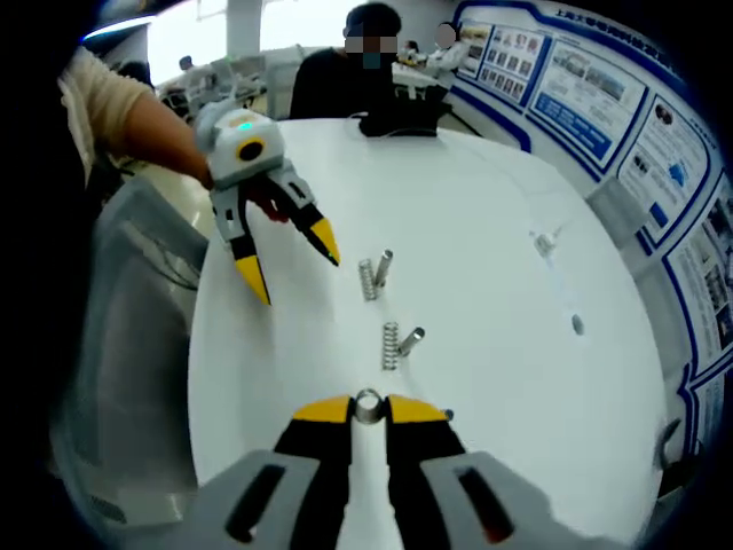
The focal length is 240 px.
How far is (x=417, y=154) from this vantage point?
515mm

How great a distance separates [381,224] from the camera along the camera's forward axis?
361 millimetres

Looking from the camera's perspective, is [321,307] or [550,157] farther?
[550,157]

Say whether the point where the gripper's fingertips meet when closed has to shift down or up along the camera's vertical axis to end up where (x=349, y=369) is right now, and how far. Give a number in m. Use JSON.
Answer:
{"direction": "down", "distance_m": 0.029}

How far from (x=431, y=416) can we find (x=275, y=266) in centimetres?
27.1

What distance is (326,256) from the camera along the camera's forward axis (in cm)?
23.8

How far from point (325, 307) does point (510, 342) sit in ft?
0.812

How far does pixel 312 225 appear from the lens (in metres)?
0.227

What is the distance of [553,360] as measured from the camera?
0.896ft

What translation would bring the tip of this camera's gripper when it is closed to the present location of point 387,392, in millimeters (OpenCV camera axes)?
(14, 53, 107)

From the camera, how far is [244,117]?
0.507ft

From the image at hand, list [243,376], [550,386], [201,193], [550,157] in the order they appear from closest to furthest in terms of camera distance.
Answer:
1. [243,376]
2. [550,386]
3. [201,193]
4. [550,157]

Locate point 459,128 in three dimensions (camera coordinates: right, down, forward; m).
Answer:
(1.272, -2.194, 2.766)

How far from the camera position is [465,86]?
261.0cm

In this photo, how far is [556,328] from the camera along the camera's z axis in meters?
0.305

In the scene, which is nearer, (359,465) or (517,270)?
(359,465)

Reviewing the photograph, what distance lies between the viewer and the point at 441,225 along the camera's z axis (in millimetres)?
380

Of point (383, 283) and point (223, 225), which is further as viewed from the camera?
point (383, 283)

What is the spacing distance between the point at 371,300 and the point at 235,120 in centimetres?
24.5

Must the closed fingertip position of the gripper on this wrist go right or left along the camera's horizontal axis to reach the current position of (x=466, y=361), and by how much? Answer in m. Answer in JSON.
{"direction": "right", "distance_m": 0.111}

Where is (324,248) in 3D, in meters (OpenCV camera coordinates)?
(-0.045, -0.034, 0.232)

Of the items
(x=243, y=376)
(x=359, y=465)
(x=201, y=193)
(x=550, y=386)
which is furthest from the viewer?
(x=201, y=193)

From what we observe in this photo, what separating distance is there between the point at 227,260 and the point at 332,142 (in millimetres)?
380

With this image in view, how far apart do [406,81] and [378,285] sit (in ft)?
6.735

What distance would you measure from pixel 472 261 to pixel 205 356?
1.264 feet

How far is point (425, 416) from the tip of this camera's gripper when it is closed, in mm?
51

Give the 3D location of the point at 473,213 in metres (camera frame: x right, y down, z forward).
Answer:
(0.194, -0.130, 0.414)
